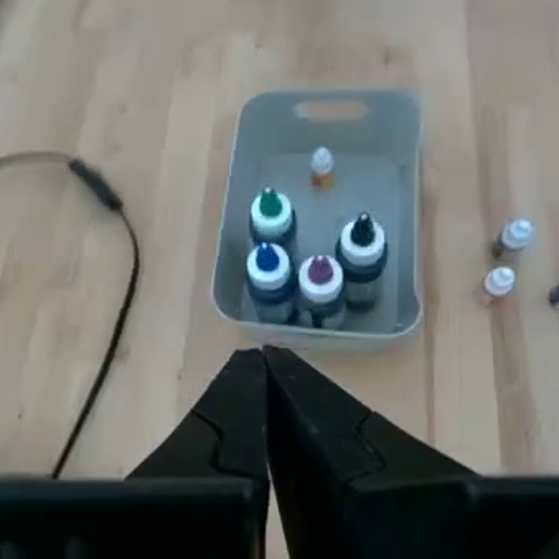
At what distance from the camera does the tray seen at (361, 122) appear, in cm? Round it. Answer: Maybe 43 cm.
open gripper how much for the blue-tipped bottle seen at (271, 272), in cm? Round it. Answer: It's about 3 cm across.
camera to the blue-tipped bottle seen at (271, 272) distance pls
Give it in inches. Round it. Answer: That's 13 in.
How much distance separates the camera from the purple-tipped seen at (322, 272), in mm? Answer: 329 mm or so.
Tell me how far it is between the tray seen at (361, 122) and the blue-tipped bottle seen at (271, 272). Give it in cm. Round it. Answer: 17 cm or so.
